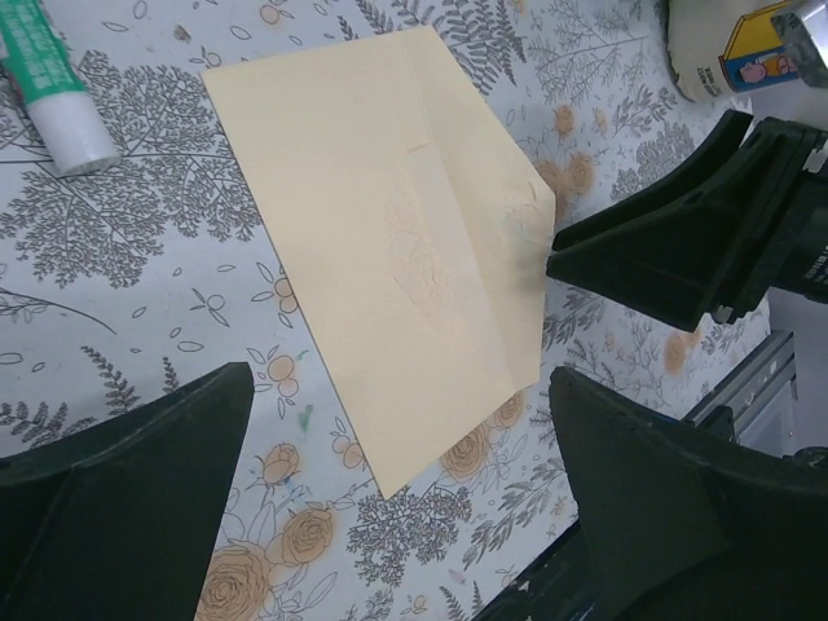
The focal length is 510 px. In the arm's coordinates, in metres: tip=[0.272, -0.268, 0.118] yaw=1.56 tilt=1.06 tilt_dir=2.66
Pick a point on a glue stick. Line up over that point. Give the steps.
Glue stick: at (58, 104)
Where the gripper would land: (264, 357)
Offset right in the picture ≈ -0.080 m
Offset up in the picture ≈ 0.086 m
Picture right, in the arm's axes = (cos(yaw), sin(yaw)) = (cos(1.56), sin(1.56)) = (0.011, 1.000)
Picture up, in the arm's axes = (-sin(yaw), cos(yaw)) = (-1.000, 0.011)
Move = offset right × picture right + offset up × picture up = -0.080 × (0.011, 1.000) + 0.086 × (-1.000, 0.011) = (-0.087, -0.079) m
Target = tip + move = (0.272, -0.268) + (-0.087, -0.079) = (0.185, -0.347) m
Distance to move = √((-0.087)² + (-0.079)²) = 0.118 m
Lined up before moving (within 0.02 m)? 0.118 ≥ 0.02, so no
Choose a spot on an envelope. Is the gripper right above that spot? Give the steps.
Envelope: at (409, 214)
Where the gripper would land: (264, 357)
Offset right in the picture ≈ 0.078 m
Offset up in the picture ≈ 0.074 m
Picture right, in the arm's axes = (cos(yaw), sin(yaw)) = (cos(1.56), sin(1.56)) = (0.011, 1.000)
Picture up, in the arm's axes = (-sin(yaw), cos(yaw)) = (-1.000, 0.011)
Move = offset right × picture right + offset up × picture up = 0.078 × (0.011, 1.000) + 0.074 × (-1.000, 0.011) = (-0.073, 0.079) m
Target = tip + move = (0.272, -0.268) + (-0.073, 0.079) = (0.199, -0.189) m
Distance to move = √((-0.073)² + 0.079²) = 0.108 m
Lined up (within 0.02 m)? 0.108 ≥ 0.02, so no
